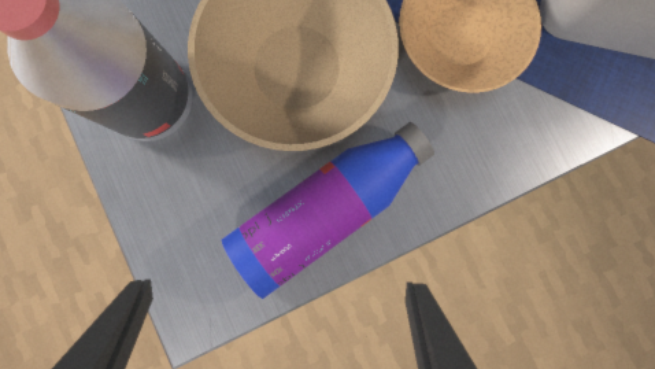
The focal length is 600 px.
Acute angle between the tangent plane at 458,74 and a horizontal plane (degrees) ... 46
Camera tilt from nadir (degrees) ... 4
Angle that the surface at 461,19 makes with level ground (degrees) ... 0
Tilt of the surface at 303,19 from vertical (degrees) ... 46
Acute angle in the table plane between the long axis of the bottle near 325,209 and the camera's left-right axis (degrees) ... 36
